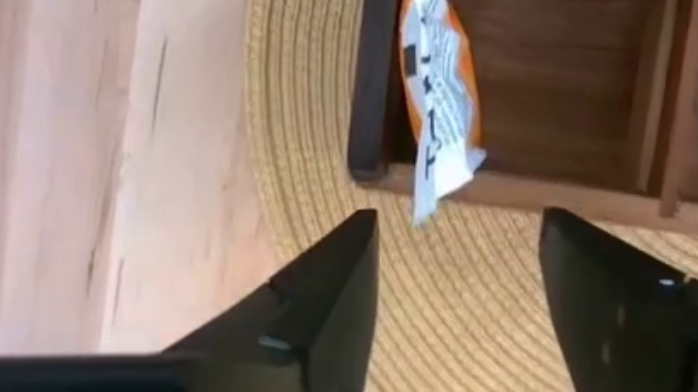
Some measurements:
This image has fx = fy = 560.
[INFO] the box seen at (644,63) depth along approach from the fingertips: 77 millimetres
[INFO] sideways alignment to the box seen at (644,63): right: 60 millimetres
